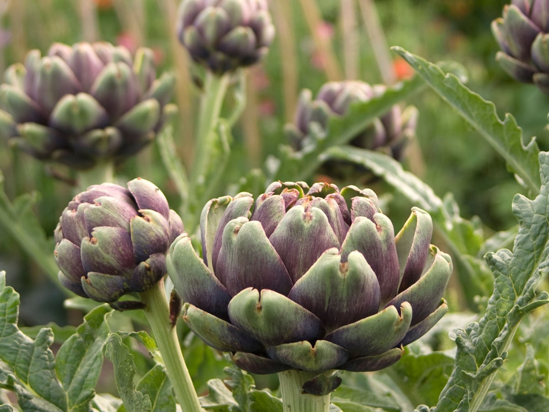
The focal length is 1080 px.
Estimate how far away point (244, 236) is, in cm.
38.7
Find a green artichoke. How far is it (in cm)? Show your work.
Position in the image: (309, 278)
Edges: (168, 274), (445, 285)
Size in pixels = sqrt((445 - 168)^2 + (285 - 274)^2) = 277 px
Physical size: about 10.0 cm
Depth = focal length * physical size / size in pixels = 1080 * 10.0 / 277 = 39.0 cm
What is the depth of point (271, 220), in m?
0.397
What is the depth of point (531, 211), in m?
0.438
